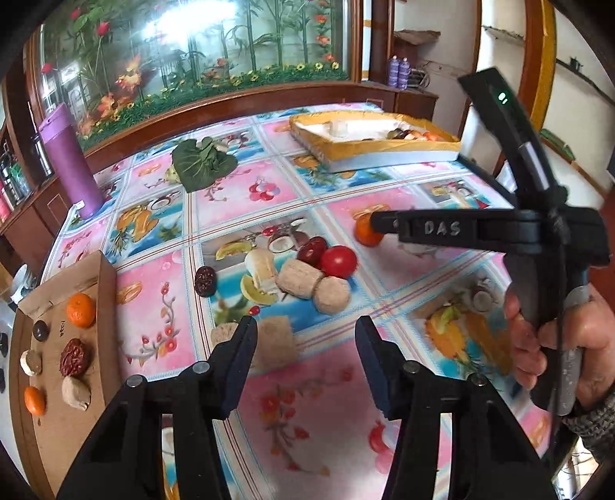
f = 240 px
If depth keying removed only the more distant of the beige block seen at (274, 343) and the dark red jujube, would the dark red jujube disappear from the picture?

yes

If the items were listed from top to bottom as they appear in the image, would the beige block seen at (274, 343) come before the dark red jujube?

no

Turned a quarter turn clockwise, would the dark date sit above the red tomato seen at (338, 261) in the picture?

yes

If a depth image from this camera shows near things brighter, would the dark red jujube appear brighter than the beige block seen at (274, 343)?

no

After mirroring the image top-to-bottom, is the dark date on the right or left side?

left

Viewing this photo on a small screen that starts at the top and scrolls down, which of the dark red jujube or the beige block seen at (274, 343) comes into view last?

the beige block

